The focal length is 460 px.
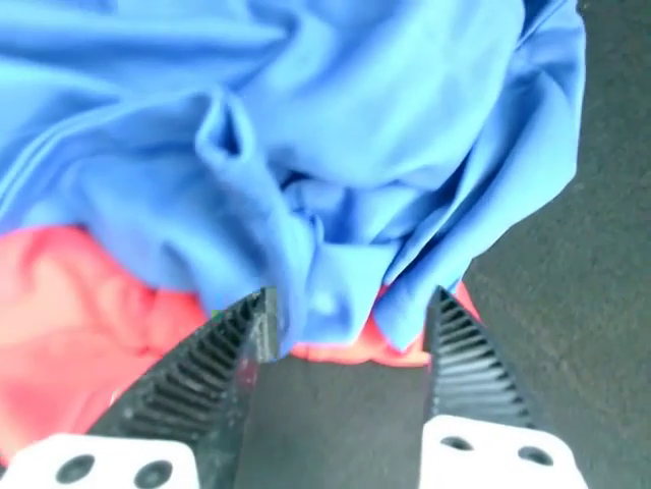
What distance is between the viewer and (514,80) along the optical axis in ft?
0.63

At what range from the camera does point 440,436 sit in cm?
7.7

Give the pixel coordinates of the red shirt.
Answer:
(71,326)

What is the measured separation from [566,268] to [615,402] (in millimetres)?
65

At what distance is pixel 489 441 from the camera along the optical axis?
77 mm

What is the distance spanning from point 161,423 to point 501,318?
0.18m

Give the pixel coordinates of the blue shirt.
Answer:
(306, 133)

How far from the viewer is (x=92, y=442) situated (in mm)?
73

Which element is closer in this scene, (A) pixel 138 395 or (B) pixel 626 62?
(A) pixel 138 395

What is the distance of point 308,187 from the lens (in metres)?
0.18

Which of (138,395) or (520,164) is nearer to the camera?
(138,395)

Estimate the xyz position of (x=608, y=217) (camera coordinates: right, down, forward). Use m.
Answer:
(0.134, -0.014, 0.217)

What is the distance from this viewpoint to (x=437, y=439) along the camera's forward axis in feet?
0.25

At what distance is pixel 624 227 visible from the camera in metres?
0.22

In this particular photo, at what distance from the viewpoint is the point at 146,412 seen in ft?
0.28

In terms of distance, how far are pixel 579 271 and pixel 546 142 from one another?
0.234ft

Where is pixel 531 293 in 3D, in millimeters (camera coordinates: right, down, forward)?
(99, 23, 221)

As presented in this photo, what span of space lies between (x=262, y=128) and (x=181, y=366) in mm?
96
